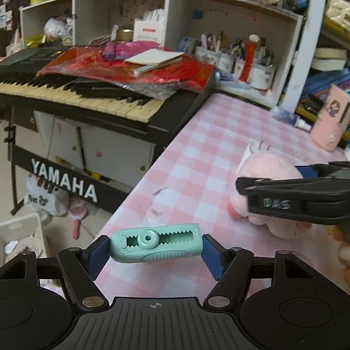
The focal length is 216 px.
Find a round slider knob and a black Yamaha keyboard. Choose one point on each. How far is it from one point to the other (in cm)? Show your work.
Round slider knob: at (148, 238), depth ~ 14.1 cm
Black Yamaha keyboard: at (64, 95), depth ~ 44.9 cm
Difference in the image plane ~ 33.6 cm
Depth difference = 44.9 - 14.1 = 30.8 cm
Total distance = sqrt(difference in the image plane**2 + depth difference**2) = sqrt(33.6**2 + 30.8**2) = 45.6 cm
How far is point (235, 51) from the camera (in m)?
0.617
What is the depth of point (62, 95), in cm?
44.8
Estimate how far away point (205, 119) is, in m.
0.432
